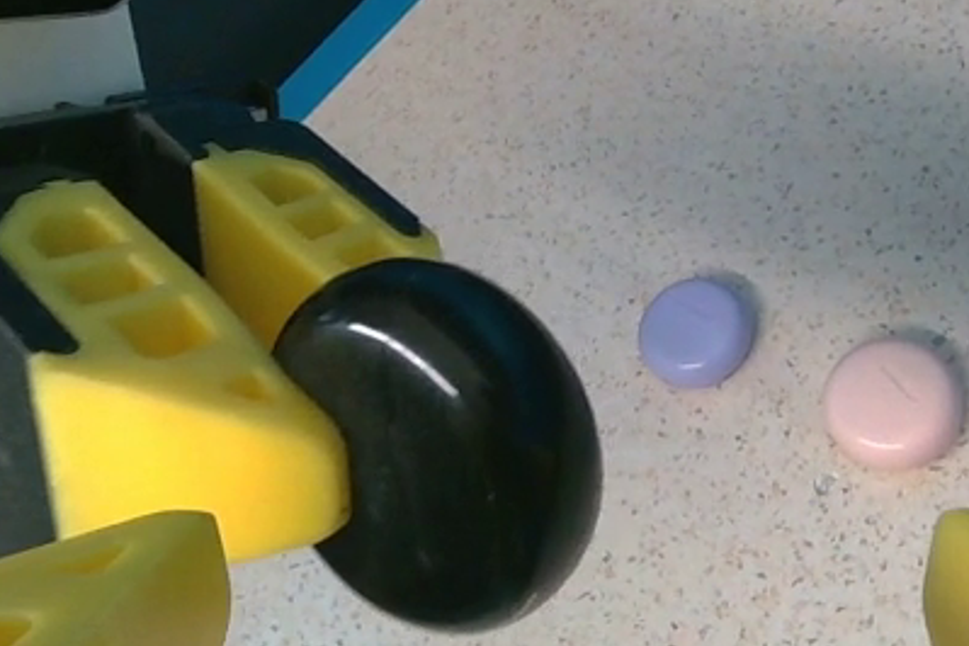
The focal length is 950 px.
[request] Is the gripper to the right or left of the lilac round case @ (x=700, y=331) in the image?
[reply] left
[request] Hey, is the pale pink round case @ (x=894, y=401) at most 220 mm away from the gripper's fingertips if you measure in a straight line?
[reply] No
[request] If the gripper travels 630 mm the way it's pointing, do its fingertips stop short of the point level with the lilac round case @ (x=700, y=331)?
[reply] No
